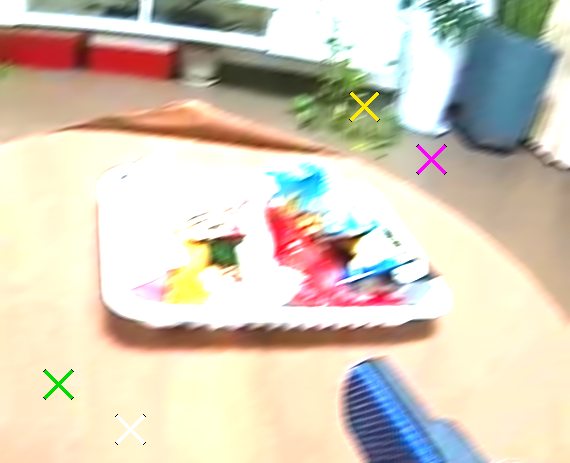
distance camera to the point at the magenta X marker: 229 centimetres.
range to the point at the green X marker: 37 centimetres.
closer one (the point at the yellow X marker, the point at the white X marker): The point at the white X marker.
